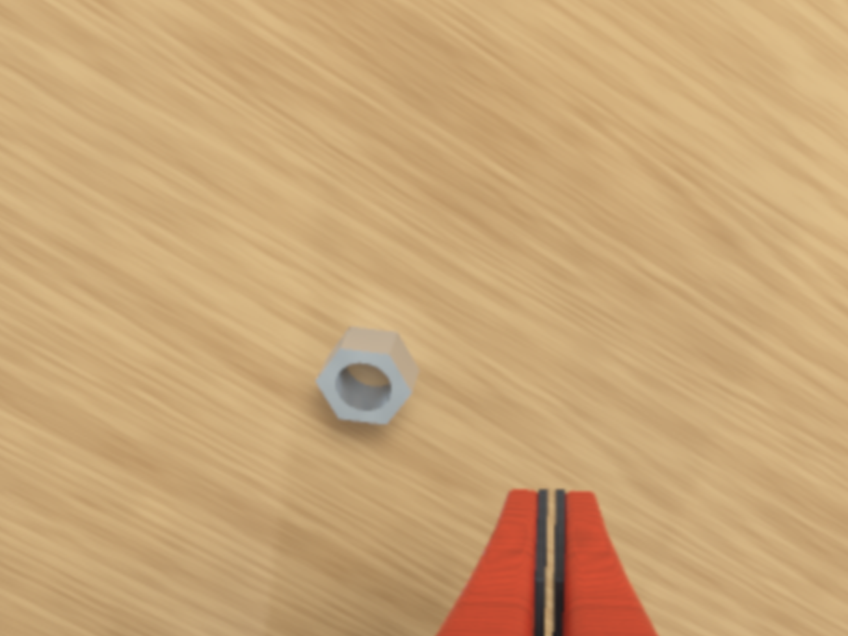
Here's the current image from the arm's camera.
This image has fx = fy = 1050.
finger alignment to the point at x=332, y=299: Left: 4 centimetres and up: 0 centimetres.
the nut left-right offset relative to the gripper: Left: 4 centimetres.
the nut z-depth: 21 centimetres.
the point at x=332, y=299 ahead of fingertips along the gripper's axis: 7 centimetres.
